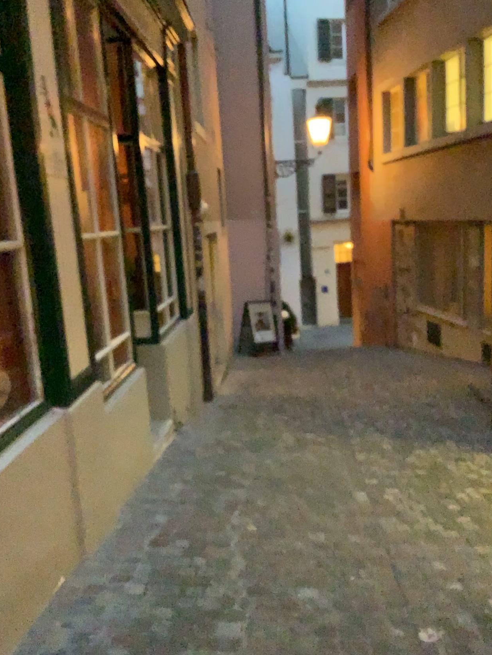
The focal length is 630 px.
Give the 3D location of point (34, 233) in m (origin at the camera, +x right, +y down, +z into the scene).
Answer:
(-0.98, -0.44, 2.93)

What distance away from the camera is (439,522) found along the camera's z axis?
352cm

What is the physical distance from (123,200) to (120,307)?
0.78 m

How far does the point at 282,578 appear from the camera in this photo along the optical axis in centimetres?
289

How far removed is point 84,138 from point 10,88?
2.57 ft

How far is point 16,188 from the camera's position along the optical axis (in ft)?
9.29

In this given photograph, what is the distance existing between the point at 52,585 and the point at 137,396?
1912mm

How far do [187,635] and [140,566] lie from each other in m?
0.65

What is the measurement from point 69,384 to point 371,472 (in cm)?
228

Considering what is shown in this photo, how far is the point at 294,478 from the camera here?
14.2ft

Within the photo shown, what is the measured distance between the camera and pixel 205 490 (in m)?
4.11

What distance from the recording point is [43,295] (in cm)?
299

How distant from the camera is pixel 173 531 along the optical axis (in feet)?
11.3

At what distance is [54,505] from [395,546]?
5.57 ft

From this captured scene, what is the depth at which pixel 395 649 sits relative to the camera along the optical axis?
7.65 ft

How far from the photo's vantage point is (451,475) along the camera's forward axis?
170 inches

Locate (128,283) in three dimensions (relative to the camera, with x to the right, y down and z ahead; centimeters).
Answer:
(-89, -33, 480)

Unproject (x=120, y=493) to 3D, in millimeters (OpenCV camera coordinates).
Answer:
(-789, 1039, 3960)
